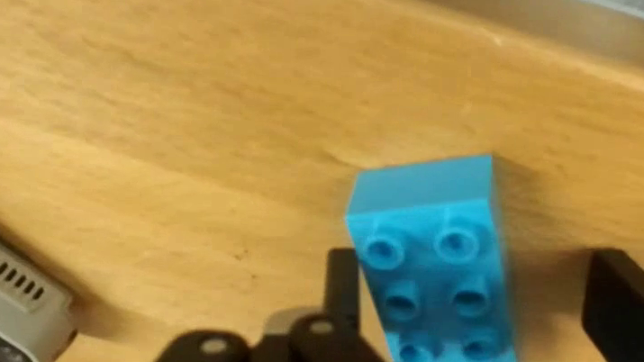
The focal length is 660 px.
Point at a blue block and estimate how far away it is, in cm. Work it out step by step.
Pixel: (437, 280)
Edges: (372, 296), (507, 277)
Span in the image = sqrt((507 - 372)^2 + (296 - 277)^2) = 136 px
Real span: about 3.2 cm
Depth = focal length * real span / span in the image = 660 * 3.2 / 136 = 15.5 cm
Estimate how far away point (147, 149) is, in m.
0.173
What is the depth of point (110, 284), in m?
0.208
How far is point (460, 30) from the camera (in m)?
0.141
